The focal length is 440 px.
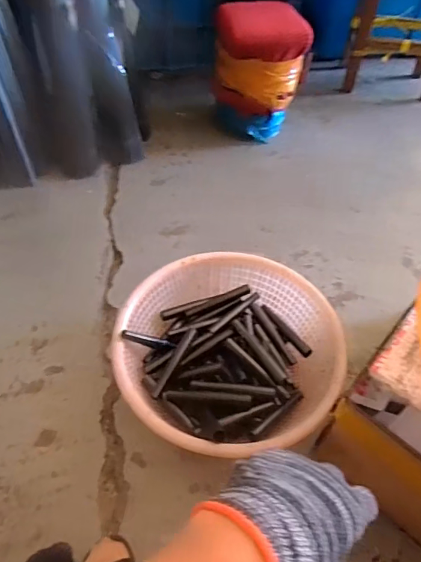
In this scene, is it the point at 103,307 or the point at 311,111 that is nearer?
the point at 103,307

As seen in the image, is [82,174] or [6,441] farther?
[82,174]

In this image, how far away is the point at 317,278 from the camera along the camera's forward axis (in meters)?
1.022

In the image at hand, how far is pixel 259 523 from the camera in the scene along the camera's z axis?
23.0 centimetres

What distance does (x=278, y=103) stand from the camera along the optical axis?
1.279 meters

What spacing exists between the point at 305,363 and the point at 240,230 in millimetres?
417

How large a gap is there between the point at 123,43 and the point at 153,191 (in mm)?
396

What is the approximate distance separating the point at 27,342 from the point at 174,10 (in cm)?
118.1

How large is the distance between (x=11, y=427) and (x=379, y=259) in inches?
35.29

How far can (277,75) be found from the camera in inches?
48.65

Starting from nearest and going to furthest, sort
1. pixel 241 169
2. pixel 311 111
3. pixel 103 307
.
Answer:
pixel 103 307, pixel 241 169, pixel 311 111

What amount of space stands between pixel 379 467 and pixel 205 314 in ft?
1.373

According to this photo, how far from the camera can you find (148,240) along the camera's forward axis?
3.592 feet

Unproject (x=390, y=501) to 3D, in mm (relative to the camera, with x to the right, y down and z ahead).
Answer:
(294, 362, 719)

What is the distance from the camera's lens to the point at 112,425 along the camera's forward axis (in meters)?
0.798

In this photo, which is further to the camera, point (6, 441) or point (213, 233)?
point (213, 233)

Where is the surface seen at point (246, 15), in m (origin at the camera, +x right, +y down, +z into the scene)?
(0.095, -0.692, 1.145)

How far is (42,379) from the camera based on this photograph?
0.846 metres

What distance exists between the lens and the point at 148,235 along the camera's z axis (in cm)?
110.6

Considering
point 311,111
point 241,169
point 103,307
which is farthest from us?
point 311,111

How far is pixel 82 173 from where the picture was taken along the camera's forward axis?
48.00 inches

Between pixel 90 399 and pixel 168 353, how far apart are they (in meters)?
0.169

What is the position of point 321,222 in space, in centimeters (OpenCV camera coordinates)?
(29.0, -15.3, 114.7)
